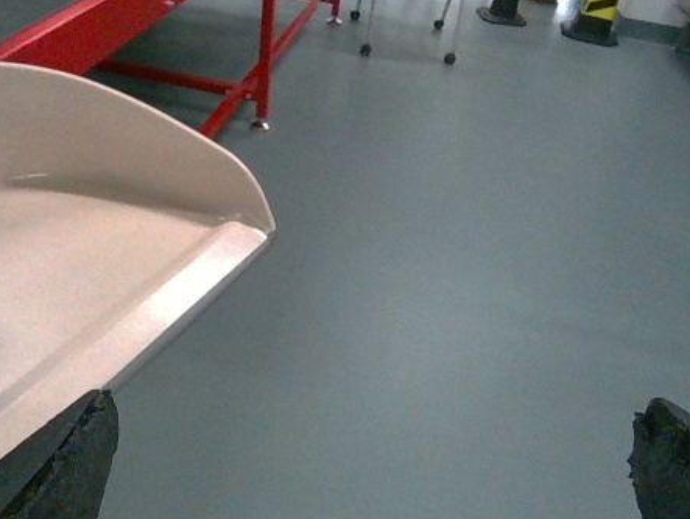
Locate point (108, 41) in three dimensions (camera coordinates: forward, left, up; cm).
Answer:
(109.3, 42.4, 39.1)

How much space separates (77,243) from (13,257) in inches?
1.07

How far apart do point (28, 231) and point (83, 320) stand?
62mm

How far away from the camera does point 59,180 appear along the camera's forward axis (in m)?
0.30

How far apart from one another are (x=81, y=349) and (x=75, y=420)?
0.15 meters

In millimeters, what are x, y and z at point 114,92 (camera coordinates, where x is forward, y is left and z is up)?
(284, 107, 78)

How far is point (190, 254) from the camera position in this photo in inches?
10.65

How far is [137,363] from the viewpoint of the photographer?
22.7cm

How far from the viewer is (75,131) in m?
0.29

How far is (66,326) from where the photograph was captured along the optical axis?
9.62 inches

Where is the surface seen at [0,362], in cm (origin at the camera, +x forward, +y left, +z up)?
(23.0, 13.1, -3.9)

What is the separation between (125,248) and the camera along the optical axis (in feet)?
0.91

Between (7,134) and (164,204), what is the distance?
81mm

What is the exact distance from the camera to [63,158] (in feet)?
0.97

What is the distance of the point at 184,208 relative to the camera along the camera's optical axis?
0.30 metres

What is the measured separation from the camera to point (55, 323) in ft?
0.80

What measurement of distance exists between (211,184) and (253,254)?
42 millimetres
